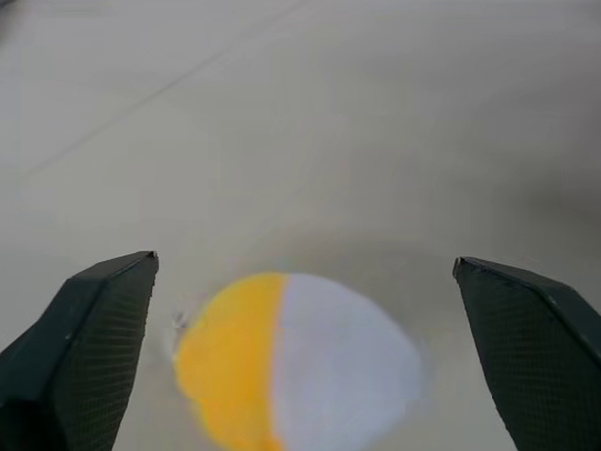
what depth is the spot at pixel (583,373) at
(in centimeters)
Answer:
6.4 centimeters
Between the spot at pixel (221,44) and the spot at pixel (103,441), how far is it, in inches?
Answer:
13.2 inches
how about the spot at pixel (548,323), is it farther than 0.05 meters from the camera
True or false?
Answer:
True
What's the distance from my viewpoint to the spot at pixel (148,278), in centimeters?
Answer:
9.7 centimeters
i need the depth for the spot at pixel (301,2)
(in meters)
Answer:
0.374 meters
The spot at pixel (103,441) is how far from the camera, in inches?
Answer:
2.7 inches
